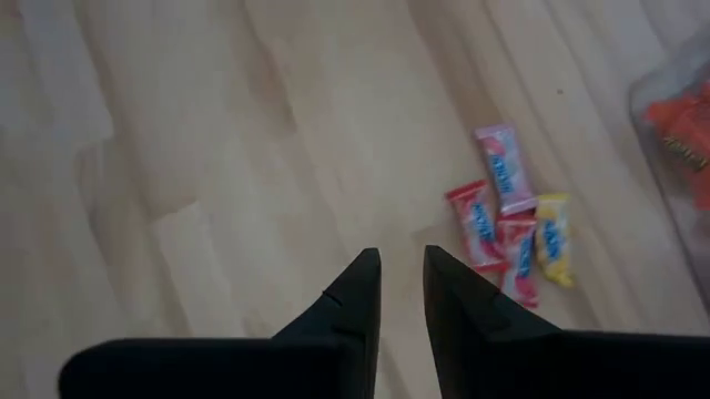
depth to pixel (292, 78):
10.8in.
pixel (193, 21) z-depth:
11.3in.
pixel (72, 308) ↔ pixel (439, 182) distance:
11.9in.
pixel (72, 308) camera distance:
11.2in.
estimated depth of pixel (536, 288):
9.5in.
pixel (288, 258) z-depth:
10.4in.
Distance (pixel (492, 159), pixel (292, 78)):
6.2in.
